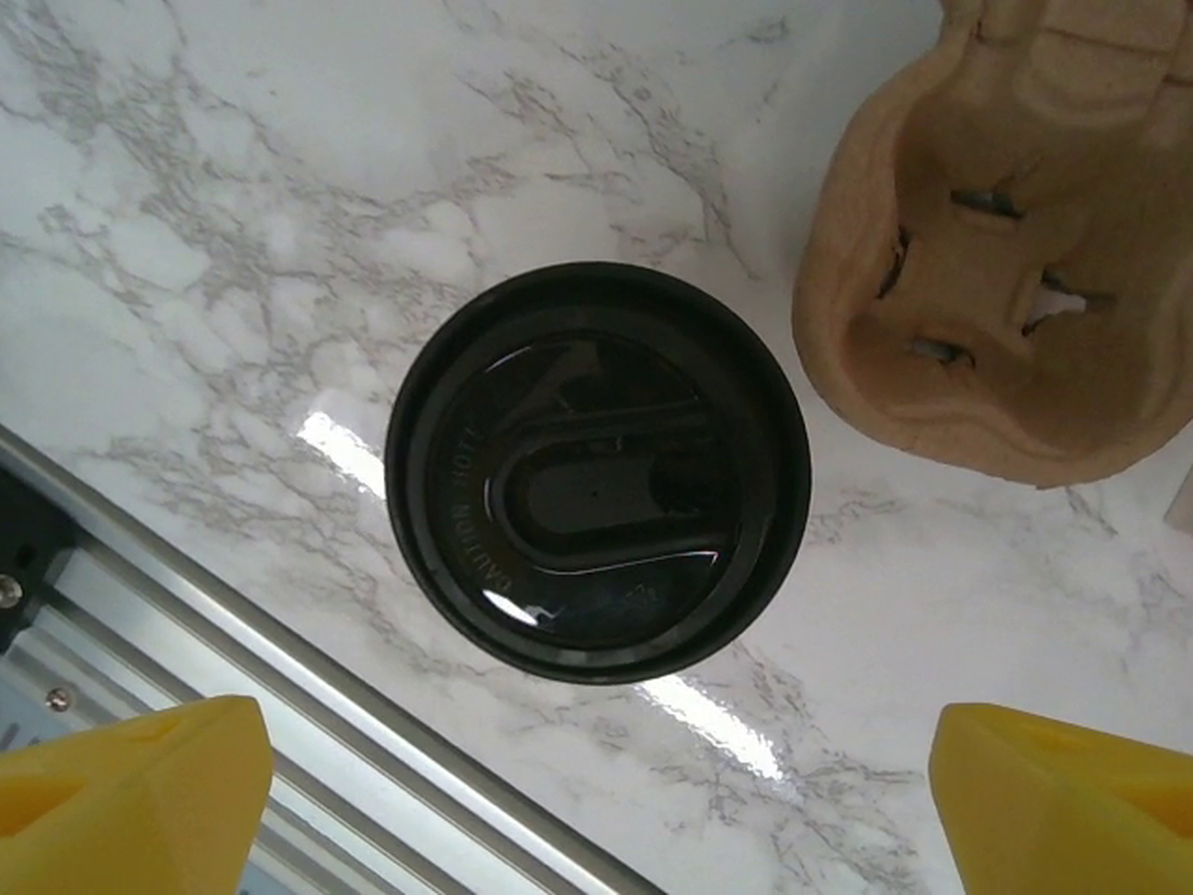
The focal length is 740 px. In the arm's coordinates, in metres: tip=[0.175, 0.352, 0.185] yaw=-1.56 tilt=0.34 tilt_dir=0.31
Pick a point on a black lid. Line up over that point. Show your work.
Black lid: at (599, 470)
Going straight down, the gripper lands at: (628, 613)
Offset right in the picture ≈ -0.006 m
Offset up in the picture ≈ 0.028 m
Picture right, in the arm's axes = (cos(yaw), sin(yaw)) = (cos(-1.56), sin(-1.56)) = (0.011, -1.000)
Picture up, in the arm's axes = (-sin(yaw), cos(yaw)) = (1.000, 0.011)
Move = offset right × picture right + offset up × picture up = -0.006 × (0.011, -1.000) + 0.028 × (1.000, 0.011) = (0.028, 0.006) m
Target = tip + move = (0.175, 0.352) + (0.028, 0.006) = (0.203, 0.358) m
Distance to move = √(0.028² + 0.006²) = 0.029 m
Lined up before moving (within 0.02 m)? 0.029 ≥ 0.02, so no
